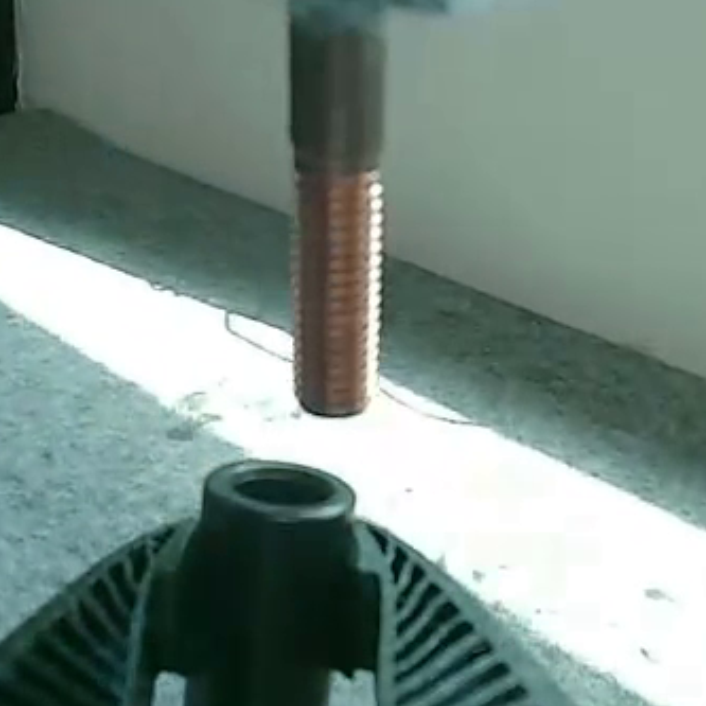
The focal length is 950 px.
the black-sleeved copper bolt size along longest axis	4.2 centimeters
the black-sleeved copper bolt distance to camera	9.4 centimeters
